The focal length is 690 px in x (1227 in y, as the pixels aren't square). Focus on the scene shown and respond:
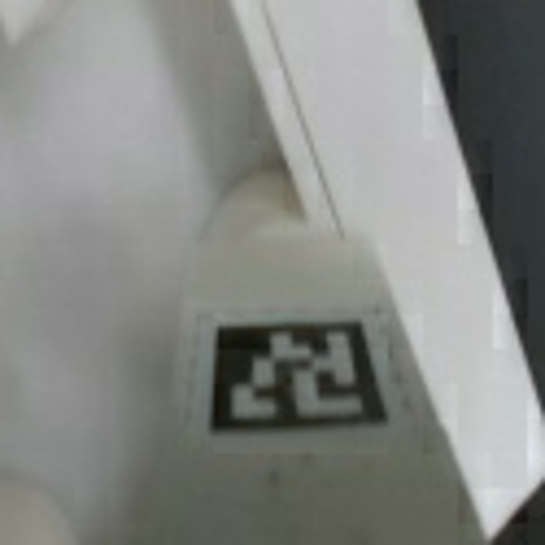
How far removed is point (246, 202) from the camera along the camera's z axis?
13.7 cm

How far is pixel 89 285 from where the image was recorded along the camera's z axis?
0.14 m

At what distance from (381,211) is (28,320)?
0.08 metres

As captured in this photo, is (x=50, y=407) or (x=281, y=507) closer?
(x=281, y=507)

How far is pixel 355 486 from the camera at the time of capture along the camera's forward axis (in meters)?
0.07

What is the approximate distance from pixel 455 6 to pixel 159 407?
0.256ft

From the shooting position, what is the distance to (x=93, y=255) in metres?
0.14

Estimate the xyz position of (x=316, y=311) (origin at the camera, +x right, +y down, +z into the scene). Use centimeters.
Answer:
(0.6, 0.3, 9.4)

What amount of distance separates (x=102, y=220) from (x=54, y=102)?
1.6 cm

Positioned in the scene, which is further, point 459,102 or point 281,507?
point 459,102

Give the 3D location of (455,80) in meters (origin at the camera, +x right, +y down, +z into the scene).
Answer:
(0.038, -0.022, 0.144)

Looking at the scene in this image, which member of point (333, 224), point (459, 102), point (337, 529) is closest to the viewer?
point (337, 529)

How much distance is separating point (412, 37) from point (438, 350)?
0.102 feet

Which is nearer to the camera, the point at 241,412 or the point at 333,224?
the point at 241,412

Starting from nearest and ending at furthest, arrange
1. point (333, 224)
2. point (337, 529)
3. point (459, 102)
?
point (337, 529) → point (333, 224) → point (459, 102)

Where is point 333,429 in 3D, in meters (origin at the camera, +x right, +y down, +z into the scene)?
(0.007, 0.010, 0.075)

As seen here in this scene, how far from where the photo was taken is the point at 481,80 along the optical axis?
0.14m

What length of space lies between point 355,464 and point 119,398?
89 mm

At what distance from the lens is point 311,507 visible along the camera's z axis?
6.7cm

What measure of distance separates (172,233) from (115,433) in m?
0.03

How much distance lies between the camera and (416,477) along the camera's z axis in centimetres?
7.0

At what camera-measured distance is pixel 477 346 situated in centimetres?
12.1

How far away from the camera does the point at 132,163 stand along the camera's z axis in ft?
0.47
